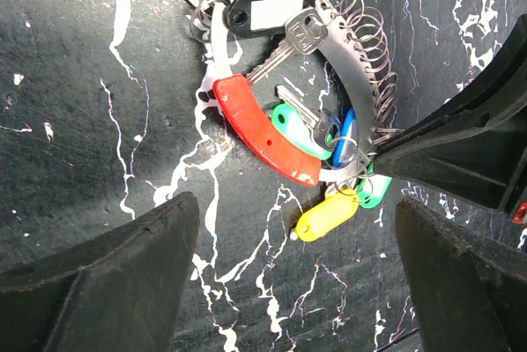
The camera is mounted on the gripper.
gripper tip distance to the green key at pixel <288, 123>: 3.0 inches
sideways move to the yellow key at pixel <335, 211>: 1.0 inches right
